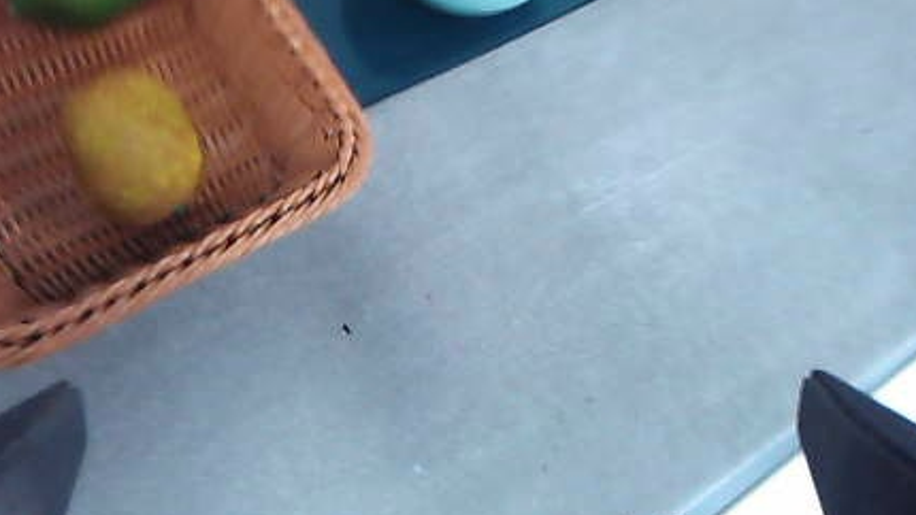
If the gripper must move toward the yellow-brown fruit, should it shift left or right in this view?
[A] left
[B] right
[A] left
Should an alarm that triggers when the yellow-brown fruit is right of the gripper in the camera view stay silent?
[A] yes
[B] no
[A] yes
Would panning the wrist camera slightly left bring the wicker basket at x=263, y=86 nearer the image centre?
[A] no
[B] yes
[B] yes
